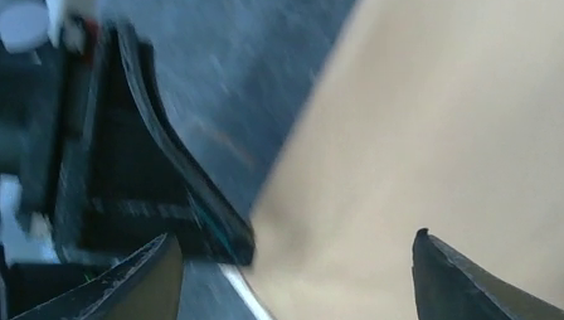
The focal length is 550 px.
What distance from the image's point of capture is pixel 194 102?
37.9 centimetres

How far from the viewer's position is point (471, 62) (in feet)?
0.712

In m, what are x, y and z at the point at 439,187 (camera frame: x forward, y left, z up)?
(0.220, -0.065, -0.011)

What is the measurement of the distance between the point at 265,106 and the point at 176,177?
0.309 feet

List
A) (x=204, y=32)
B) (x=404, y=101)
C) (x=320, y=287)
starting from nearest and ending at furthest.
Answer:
(x=404, y=101)
(x=320, y=287)
(x=204, y=32)

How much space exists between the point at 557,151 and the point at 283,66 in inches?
6.43

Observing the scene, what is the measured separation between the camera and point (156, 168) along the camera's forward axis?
0.781 ft

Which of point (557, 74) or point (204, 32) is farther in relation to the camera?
point (204, 32)

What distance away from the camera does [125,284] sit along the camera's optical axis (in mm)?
106

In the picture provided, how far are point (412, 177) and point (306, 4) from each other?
4.85 inches

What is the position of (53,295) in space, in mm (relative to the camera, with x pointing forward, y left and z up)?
(401, 167, -100)

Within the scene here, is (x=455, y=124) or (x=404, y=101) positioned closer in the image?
(x=455, y=124)

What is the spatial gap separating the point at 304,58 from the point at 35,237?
0.523ft

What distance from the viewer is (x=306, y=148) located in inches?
11.24

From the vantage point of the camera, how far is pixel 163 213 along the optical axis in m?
0.241

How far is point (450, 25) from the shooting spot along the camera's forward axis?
227 mm

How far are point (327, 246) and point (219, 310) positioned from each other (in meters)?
0.098

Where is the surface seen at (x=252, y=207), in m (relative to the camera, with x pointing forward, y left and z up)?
(0.314, 0.017, -0.027)

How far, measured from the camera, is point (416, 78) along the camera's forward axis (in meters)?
0.237

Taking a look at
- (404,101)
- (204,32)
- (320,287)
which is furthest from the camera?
(204,32)

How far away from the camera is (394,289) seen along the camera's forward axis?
229mm

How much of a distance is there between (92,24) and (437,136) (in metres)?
0.152

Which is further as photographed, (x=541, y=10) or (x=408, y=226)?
(x=408, y=226)
